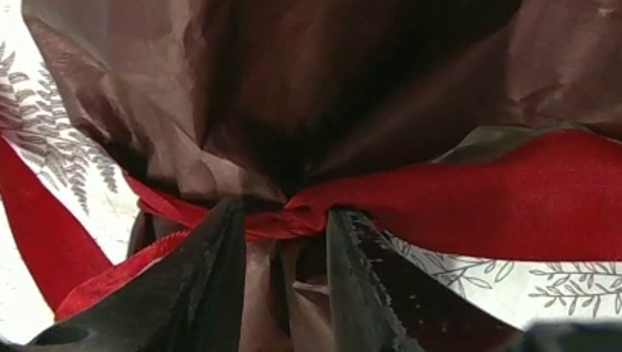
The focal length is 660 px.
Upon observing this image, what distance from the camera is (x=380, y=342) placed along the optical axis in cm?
7.2

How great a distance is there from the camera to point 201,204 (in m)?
0.15

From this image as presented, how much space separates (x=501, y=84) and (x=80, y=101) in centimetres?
9.9

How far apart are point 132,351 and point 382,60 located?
8.1 centimetres

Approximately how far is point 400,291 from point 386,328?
0.01 meters

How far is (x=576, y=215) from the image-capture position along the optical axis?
12.4 centimetres

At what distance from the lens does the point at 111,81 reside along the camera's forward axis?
14.3 cm

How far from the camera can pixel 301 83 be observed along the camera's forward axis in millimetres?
129

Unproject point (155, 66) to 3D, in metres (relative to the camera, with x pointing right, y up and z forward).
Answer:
(-0.030, 0.021, 0.124)

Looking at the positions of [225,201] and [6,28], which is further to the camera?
[6,28]

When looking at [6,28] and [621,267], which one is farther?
[6,28]

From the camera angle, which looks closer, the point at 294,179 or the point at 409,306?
the point at 409,306

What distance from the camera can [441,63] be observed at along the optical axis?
0.411 ft

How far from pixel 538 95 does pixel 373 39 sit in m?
0.03

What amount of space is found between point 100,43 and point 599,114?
0.314ft

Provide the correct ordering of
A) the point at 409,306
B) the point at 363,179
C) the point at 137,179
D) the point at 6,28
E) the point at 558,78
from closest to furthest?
the point at 409,306 < the point at 558,78 < the point at 363,179 < the point at 137,179 < the point at 6,28

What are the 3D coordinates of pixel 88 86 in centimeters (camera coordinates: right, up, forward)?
(-5.2, 2.1, 15.2)

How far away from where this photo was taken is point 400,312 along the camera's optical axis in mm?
84

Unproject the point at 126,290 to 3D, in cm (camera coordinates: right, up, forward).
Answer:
(-2.6, -1.6, 9.3)

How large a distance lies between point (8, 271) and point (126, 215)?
0.08 meters

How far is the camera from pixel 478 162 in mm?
128

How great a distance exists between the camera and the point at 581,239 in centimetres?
12.6

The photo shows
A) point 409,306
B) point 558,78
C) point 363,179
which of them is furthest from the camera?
point 363,179
